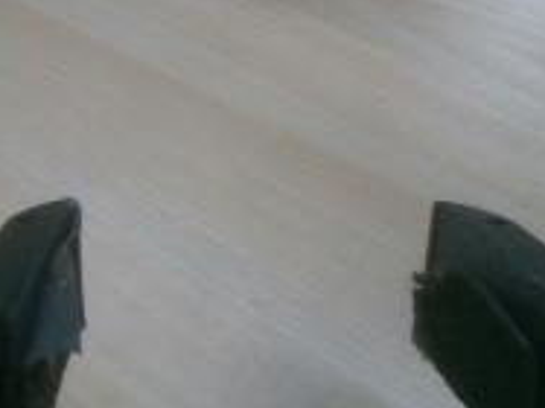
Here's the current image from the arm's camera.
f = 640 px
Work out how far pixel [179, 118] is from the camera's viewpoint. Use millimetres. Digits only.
183

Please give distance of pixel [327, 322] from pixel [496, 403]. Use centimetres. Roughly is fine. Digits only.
7

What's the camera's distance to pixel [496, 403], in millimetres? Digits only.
83

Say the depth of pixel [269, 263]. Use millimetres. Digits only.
158

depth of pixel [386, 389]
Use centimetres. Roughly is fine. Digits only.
14

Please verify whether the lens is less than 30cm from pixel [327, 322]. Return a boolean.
True

